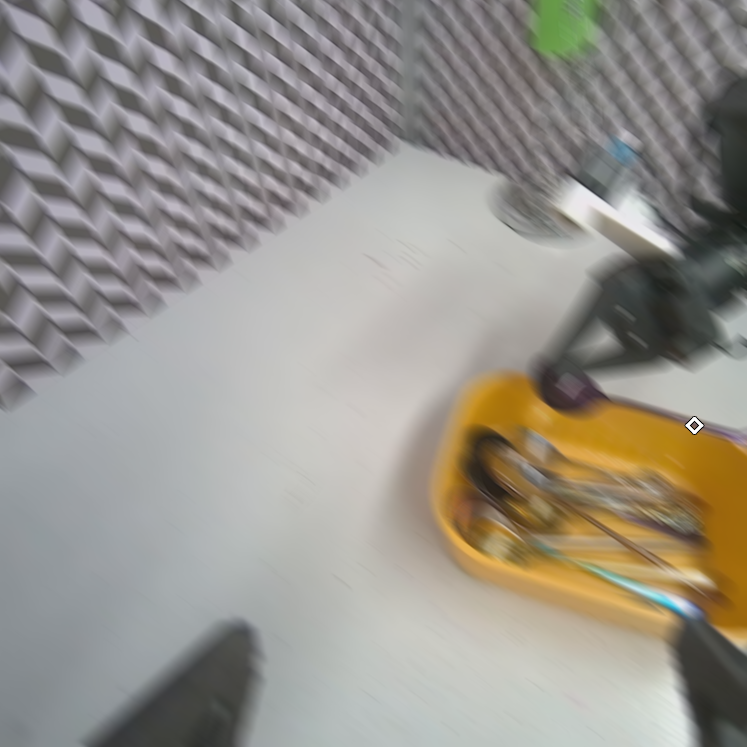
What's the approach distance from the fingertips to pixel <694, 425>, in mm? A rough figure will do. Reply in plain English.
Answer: The forward offset of pixel <694, 425> from the gripper's fingertips along the tool axis is 242 millimetres.
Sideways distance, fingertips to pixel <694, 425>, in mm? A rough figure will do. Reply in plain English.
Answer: Lining my fingers up with pixel <694, 425> takes a sideways move of 213 millimetres right.
